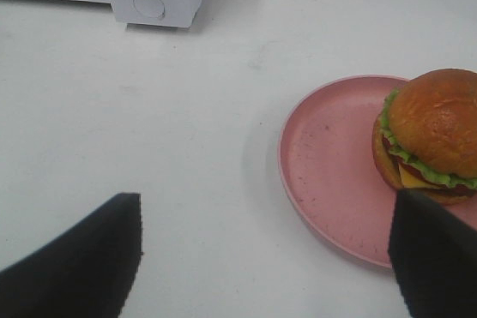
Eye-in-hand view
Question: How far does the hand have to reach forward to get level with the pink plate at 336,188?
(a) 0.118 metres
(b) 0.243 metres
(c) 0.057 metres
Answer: (b) 0.243 metres

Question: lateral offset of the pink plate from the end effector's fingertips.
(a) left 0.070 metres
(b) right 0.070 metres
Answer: (b) right 0.070 metres

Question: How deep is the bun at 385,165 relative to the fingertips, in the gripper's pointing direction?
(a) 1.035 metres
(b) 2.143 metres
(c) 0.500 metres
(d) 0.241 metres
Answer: (d) 0.241 metres

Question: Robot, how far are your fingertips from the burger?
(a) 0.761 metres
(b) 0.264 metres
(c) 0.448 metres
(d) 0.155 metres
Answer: (b) 0.264 metres

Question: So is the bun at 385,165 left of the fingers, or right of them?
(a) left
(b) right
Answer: (b) right

